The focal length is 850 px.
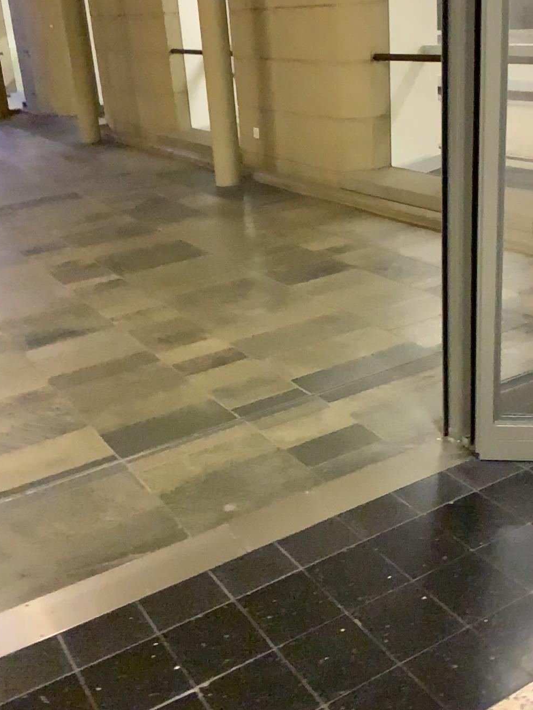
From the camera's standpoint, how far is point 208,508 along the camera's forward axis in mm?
2523

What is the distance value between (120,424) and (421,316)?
4.90ft

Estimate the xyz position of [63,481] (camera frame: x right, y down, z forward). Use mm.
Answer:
(-646, 400, 2738)

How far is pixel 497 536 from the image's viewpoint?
228cm

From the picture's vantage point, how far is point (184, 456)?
2817 millimetres

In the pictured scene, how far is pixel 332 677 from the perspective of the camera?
1884mm

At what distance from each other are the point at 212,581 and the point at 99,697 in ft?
1.41

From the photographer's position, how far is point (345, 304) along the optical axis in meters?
4.04

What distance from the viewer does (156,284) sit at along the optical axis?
4.51 m

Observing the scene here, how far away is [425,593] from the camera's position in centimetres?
210

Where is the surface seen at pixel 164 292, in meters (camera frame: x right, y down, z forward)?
(-0.53, -0.33, 4.38)

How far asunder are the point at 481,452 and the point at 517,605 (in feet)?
2.27

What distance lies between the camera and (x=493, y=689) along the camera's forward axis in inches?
71.5

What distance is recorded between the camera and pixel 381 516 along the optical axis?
242cm

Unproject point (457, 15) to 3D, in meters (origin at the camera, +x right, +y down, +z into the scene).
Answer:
(0.51, -0.91, 2.22)

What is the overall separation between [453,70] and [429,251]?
2.50m

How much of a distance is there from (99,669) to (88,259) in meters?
3.33

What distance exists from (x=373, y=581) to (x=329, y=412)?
93 cm
